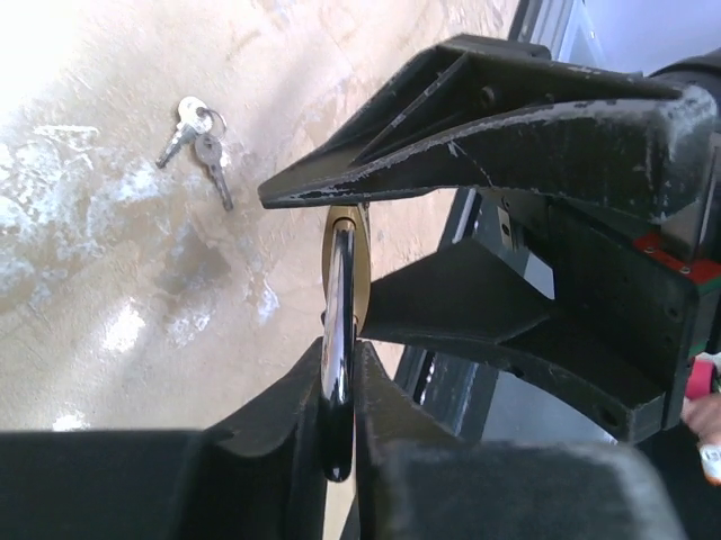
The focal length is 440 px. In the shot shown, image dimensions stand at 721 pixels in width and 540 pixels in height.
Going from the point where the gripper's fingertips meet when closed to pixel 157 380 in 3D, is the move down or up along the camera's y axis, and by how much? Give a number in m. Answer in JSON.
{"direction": "down", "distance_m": 0.033}

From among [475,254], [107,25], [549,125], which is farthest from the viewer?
[107,25]

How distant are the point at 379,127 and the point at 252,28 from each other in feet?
0.57

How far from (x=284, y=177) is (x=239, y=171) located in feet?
0.44

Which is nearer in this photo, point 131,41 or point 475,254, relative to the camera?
point 475,254

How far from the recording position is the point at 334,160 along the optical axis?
142mm

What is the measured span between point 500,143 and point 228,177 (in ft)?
0.65

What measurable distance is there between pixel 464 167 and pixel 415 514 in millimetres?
95

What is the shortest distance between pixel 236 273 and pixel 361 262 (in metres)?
0.14

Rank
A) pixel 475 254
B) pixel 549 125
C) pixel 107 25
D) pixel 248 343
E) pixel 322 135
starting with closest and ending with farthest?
pixel 549 125
pixel 475 254
pixel 107 25
pixel 248 343
pixel 322 135

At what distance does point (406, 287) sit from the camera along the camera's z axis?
0.596 ft

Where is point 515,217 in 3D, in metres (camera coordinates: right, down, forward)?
(0.054, -0.021, 0.161)

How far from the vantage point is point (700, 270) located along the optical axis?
3.94 inches

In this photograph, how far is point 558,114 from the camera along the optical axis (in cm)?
8.9

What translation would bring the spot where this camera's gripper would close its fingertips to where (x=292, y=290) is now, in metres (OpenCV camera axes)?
(-0.043, -0.013, 0.148)

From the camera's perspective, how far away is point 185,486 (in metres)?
0.03

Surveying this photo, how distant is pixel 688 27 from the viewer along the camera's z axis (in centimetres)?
62.3

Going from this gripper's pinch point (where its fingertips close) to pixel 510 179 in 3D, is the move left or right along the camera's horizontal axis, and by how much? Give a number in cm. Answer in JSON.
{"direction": "right", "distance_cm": 4.3}

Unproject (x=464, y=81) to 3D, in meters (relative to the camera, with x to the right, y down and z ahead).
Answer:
(0.030, -0.059, 0.134)

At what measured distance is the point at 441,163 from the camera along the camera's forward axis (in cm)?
11.4

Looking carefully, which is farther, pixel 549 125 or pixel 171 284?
pixel 171 284

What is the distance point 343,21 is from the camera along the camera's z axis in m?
0.32

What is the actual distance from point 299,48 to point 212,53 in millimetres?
66

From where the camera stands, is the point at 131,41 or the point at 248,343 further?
the point at 248,343

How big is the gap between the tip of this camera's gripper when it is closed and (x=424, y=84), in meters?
0.09

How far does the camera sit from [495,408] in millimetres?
474

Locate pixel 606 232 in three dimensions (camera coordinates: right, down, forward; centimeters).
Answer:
(6.4, -1.1, 11.8)
